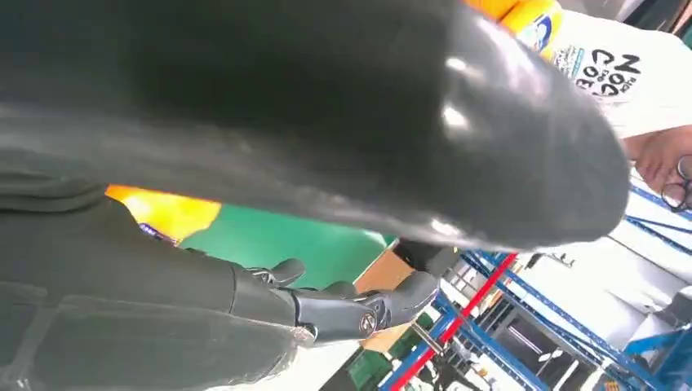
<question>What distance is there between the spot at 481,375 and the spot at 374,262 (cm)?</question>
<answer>I get 294.2 cm.</answer>
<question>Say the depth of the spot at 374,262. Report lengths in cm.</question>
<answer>86.2 cm.</answer>
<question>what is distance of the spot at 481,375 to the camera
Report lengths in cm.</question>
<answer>Somewhere near 314.7 cm.</answer>
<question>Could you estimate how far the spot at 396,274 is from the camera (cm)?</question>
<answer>Maybe 84.6 cm.</answer>
